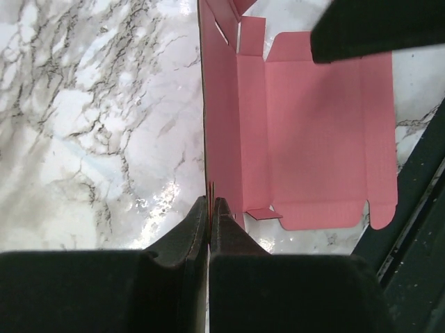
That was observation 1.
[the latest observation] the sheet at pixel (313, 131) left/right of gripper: right
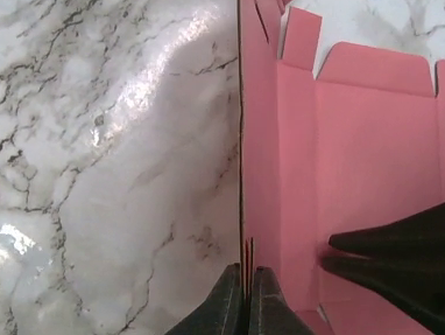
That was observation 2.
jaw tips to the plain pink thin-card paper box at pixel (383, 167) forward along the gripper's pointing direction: 4 inches
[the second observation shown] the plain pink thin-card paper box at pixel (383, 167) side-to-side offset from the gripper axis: right: 3 inches
